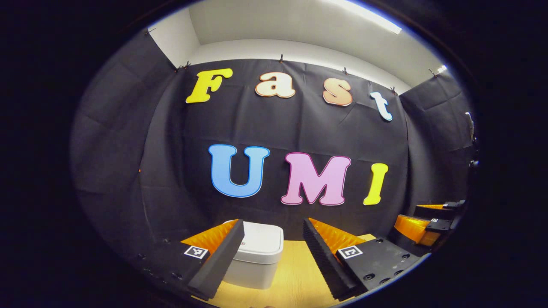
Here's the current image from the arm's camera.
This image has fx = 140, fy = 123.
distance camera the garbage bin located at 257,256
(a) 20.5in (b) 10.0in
b
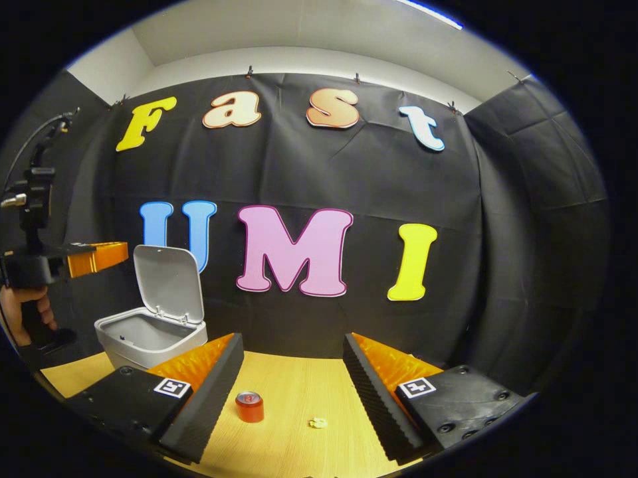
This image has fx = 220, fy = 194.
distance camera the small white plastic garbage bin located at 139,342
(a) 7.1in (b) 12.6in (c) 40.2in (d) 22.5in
b
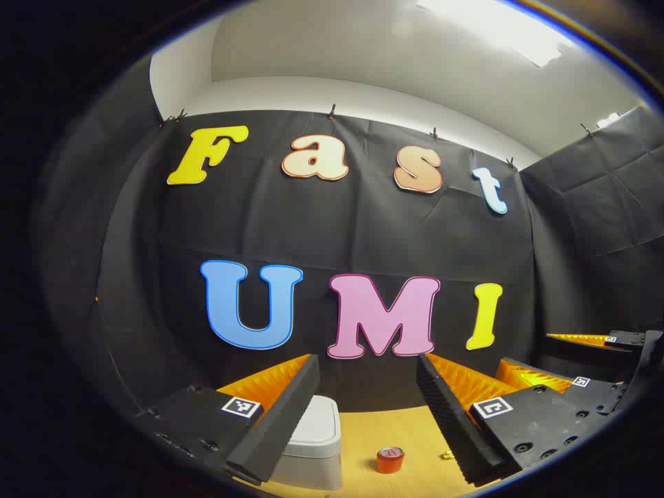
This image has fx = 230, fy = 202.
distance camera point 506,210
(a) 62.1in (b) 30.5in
b
